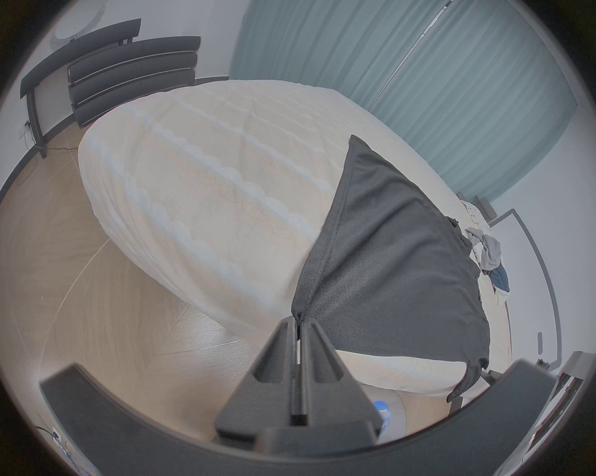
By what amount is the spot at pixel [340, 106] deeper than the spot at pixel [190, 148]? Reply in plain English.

About 438 millimeters further away.

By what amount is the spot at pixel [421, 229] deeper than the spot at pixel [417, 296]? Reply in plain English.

About 91 millimeters further away.

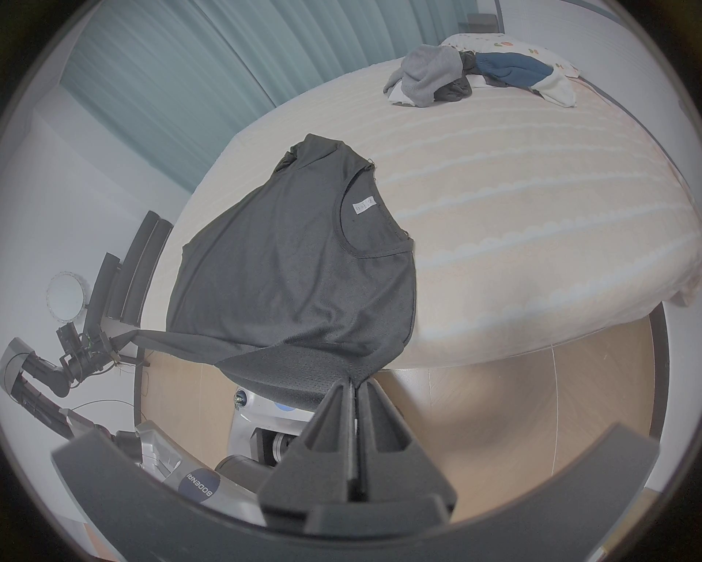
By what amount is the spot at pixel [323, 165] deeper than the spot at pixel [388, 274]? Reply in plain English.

About 138 millimeters further away.

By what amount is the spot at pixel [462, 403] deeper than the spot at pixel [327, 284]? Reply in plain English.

About 246 millimeters further away.

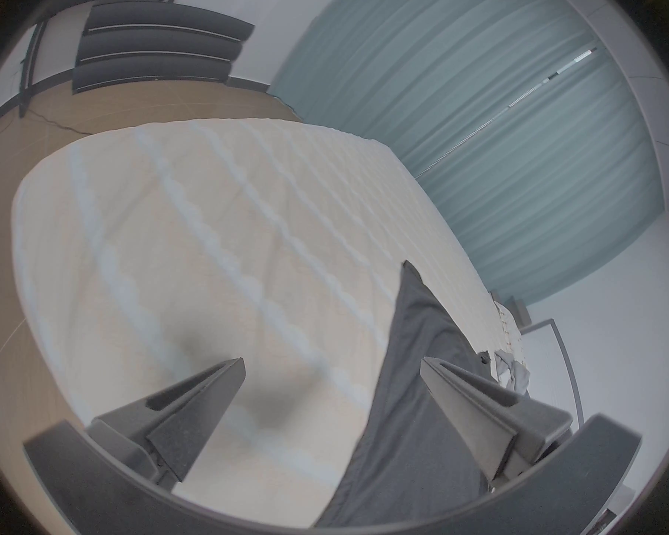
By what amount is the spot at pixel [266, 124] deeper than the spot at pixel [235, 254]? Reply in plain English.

About 126 millimeters further away.

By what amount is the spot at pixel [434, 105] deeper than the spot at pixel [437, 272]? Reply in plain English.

About 539 millimeters further away.

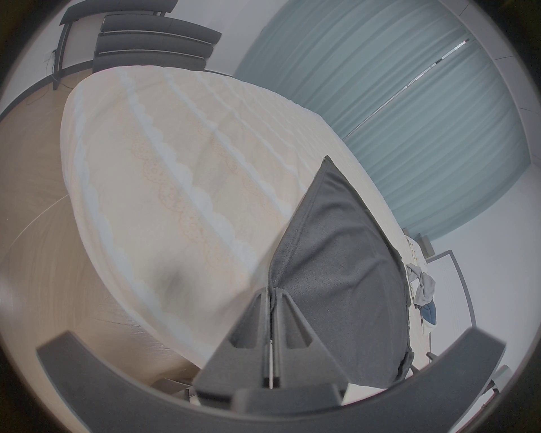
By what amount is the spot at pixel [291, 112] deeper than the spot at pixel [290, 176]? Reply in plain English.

About 258 millimeters further away.

